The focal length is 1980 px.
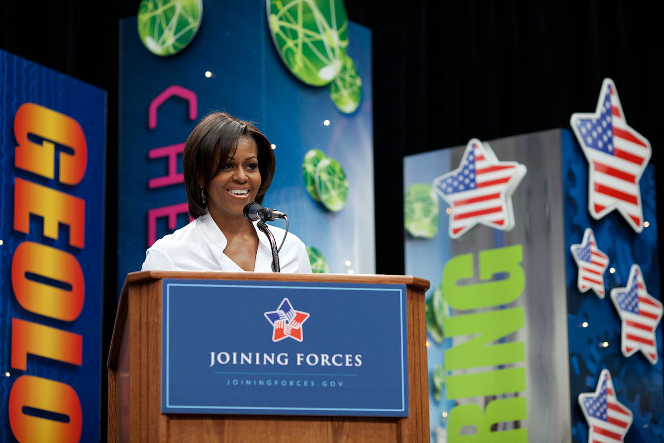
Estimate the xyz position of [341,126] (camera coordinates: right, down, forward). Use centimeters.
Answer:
(5, -49, 1024)

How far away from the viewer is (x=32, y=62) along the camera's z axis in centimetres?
850

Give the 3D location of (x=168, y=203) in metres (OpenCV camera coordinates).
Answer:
(-0.77, -0.08, 9.37)

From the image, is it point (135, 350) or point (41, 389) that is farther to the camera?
point (41, 389)

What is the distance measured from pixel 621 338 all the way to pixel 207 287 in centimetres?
683

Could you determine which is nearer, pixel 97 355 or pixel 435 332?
pixel 97 355

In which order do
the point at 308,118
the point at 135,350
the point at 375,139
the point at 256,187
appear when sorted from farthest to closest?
the point at 375,139 → the point at 308,118 → the point at 256,187 → the point at 135,350

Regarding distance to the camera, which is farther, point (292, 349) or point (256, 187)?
point (256, 187)

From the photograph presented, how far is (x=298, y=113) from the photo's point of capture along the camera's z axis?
31.4 feet

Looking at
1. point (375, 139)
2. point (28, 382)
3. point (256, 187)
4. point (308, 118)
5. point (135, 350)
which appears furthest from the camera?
point (375, 139)

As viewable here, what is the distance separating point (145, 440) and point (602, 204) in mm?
6953

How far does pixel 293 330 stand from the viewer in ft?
12.3

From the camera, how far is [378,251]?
1239 centimetres

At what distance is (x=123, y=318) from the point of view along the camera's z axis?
13.4 feet

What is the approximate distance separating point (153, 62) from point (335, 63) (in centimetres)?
94

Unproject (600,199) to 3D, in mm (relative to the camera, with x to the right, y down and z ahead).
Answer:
(1395, -113, 10305)

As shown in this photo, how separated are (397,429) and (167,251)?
1132 mm

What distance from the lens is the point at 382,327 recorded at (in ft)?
12.6

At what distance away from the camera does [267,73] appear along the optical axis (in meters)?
9.27

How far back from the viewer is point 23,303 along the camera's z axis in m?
8.07

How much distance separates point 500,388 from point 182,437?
270 inches

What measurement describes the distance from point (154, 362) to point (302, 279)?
33cm

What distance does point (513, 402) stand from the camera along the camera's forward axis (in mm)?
10203
